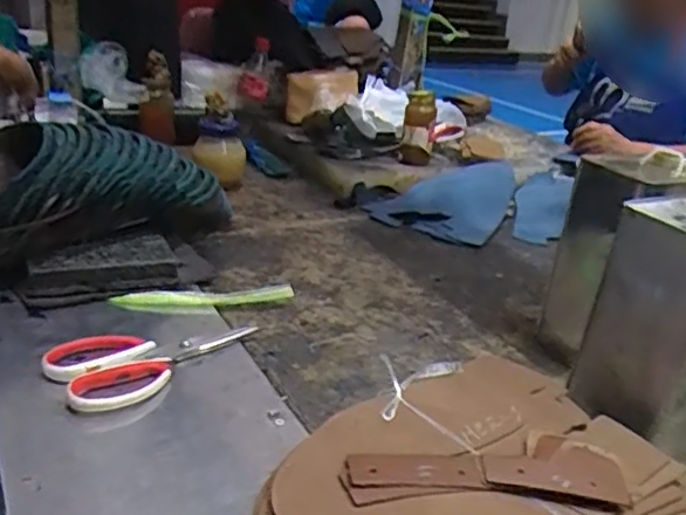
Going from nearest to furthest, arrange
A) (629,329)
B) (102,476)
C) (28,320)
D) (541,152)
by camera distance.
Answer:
(102,476) → (629,329) → (28,320) → (541,152)

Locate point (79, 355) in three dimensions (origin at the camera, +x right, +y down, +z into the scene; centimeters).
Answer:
(-25.5, 9.4, 65.6)

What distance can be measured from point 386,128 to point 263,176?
30.6cm

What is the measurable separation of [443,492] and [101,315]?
0.475m

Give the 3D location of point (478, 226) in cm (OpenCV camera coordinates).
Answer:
(21.6, -5.0, 108.6)

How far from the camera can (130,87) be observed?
126.9 cm

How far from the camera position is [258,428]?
0.590 meters

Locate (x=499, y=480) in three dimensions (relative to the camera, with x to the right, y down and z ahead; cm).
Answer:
(10.6, 15.1, 45.8)

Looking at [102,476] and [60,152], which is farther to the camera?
[60,152]

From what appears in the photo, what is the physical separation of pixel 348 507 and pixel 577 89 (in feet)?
4.383

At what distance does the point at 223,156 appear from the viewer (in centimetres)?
109.3

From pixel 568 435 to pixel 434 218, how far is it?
60.6 centimetres

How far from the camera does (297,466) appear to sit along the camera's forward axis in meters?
0.449

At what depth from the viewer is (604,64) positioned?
57.37 inches

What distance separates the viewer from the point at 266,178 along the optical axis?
115.2 cm

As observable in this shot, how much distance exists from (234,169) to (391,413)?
70.0cm

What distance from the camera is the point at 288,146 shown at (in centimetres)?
128.0

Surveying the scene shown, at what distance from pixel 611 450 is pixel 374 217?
62.6 centimetres

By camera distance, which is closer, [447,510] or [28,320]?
[447,510]

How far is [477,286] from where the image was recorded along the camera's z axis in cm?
92.8

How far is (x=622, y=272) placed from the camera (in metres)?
0.581

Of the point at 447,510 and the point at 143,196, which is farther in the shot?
the point at 143,196

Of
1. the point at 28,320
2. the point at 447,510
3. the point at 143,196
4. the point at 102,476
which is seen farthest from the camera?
the point at 143,196
